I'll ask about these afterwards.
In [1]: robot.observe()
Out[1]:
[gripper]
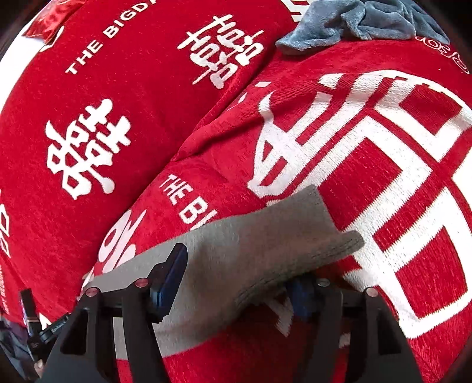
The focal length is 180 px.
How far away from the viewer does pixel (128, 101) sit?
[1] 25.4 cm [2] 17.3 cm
[1]
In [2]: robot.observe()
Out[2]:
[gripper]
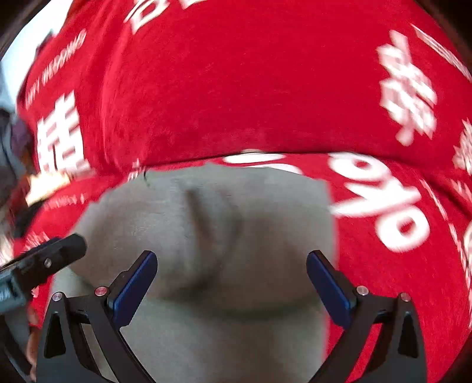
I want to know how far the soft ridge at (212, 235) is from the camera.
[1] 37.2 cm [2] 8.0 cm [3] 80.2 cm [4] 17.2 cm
[4]
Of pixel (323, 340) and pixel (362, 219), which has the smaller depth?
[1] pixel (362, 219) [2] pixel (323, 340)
[2]
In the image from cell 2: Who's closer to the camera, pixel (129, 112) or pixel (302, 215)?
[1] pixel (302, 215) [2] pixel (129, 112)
[1]
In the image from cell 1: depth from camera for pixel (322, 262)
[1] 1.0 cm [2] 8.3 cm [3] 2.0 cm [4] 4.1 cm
[2]
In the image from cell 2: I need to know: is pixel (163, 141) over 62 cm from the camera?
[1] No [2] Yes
[1]
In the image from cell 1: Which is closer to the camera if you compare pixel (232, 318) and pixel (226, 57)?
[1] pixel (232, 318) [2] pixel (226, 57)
[1]
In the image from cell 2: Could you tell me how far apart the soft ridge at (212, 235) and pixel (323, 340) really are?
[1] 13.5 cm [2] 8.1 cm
[1]
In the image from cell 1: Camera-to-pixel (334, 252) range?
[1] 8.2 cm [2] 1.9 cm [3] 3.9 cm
[1]
